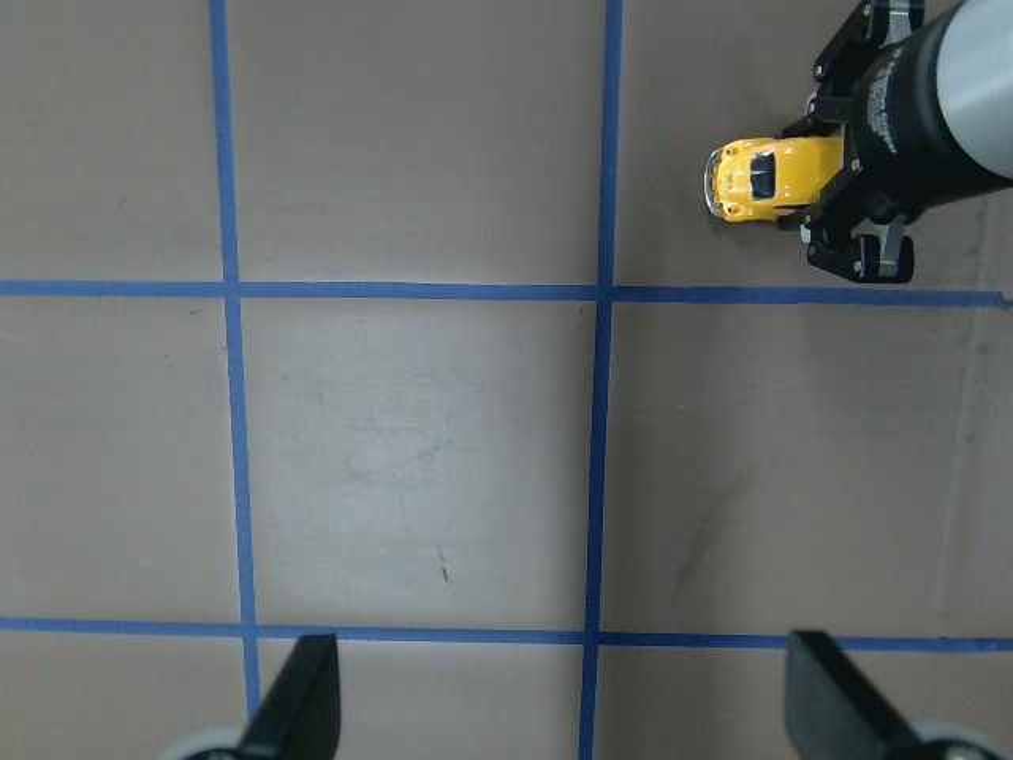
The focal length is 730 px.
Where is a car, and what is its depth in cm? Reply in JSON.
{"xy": [762, 178], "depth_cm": 39.3}
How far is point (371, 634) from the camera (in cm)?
51.5
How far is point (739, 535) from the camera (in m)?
0.496
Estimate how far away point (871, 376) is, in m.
0.475
